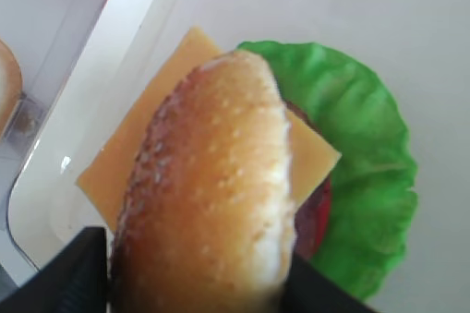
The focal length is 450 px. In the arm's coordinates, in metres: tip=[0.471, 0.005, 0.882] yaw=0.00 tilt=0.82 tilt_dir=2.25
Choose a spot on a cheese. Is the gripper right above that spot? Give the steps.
Cheese: pixel (103, 182)
Spot straight below the gripper: (175, 256)
Gap right in the picture ≈ -0.068 m
Gap up in the picture ≈ 0.034 m
Picture right, in the arm's axes = (cos(yaw), sin(yaw)) = (cos(0.00), sin(0.00)) = (1.000, 0.000)
Picture up, in the arm's axes = (-sin(yaw), cos(yaw)) = (0.000, 1.000)
Move = gap right × picture right + gap up × picture up = -0.068 × (1.000, 0.000) + 0.034 × (0.000, 1.000) = (-0.068, 0.034) m
Goal = tip + move = (0.471, 0.005) + (-0.068, 0.034) = (0.403, 0.039) m
Distance to move = √((-0.068)² + 0.034²) = 0.076 m
Lined up (within 0.02 m)? 0.076 ≥ 0.02, so no
